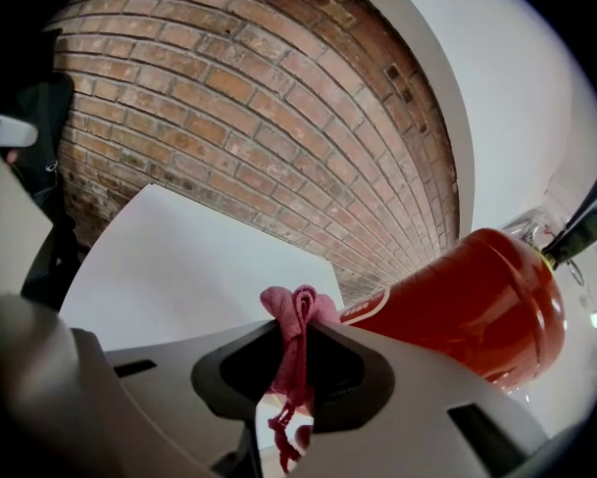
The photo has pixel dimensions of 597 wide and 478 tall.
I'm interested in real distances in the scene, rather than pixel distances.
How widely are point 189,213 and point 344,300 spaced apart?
1282mm

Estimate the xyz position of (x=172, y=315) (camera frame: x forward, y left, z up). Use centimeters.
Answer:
(21.2, 24.6, -14.6)

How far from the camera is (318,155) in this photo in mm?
384

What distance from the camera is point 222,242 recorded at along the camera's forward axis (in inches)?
15.81

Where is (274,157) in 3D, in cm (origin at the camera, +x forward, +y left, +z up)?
(37.2, 6.2, 22.1)

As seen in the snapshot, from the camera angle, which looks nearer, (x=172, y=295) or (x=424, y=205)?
(x=172, y=295)

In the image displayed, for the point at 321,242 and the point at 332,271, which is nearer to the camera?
the point at 321,242

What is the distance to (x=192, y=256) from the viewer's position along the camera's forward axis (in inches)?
12.48

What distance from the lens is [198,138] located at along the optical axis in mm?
296

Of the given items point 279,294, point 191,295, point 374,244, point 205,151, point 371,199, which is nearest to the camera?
point 279,294

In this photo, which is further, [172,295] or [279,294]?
[172,295]

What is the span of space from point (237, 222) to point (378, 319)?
0.49 m

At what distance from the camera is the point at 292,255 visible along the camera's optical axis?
0.58m

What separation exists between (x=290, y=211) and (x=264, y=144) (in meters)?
0.23

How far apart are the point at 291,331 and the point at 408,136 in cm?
57.4

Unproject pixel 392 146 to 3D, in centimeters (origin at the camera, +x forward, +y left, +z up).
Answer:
(37.4, -28.6, 28.5)

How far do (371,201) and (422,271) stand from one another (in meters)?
0.48

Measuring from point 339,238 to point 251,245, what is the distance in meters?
0.37

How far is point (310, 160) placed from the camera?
390mm

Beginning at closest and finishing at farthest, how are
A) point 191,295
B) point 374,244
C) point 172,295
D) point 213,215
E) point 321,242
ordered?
point 172,295 → point 191,295 → point 213,215 → point 321,242 → point 374,244

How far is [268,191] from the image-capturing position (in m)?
0.44

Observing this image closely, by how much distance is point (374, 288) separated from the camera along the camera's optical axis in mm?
1151

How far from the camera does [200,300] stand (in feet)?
0.89
